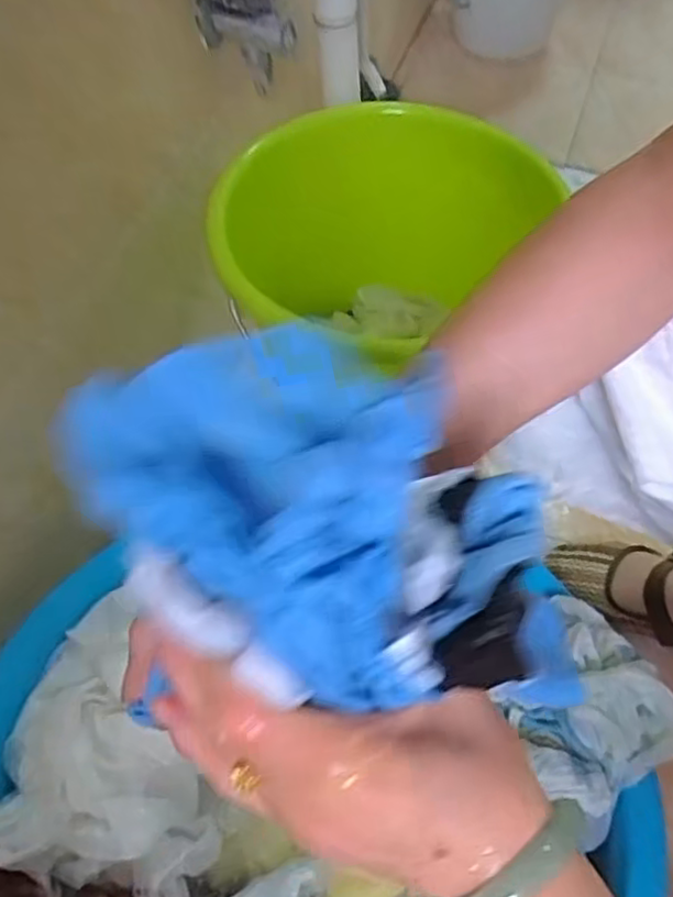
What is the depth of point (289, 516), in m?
0.191
